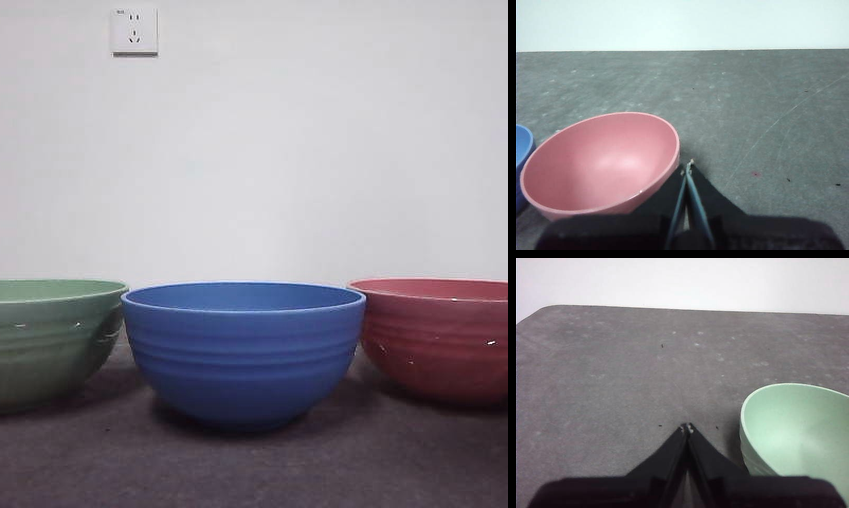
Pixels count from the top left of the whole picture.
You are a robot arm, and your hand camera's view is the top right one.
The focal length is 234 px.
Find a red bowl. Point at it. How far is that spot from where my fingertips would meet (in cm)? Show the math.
Where the fingertips would meet: pixel (686, 169), depth ≈ 13.4 cm
Red bowl: pixel (601, 162), depth ≈ 30.3 cm
Forward = object depth − fingertip depth = 30.3 − 13.4 = 16.9 cm
Right of the fingertips ≈ -10.9 cm
Down from the fingertips ≈ 2.3 cm
Distance = √(forward² + right² + down²) = √(16.9² + (-10.9)² + 2.3²) = 20.2 cm
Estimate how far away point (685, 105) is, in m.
0.458
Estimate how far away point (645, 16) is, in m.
0.752
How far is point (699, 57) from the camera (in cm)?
70.0
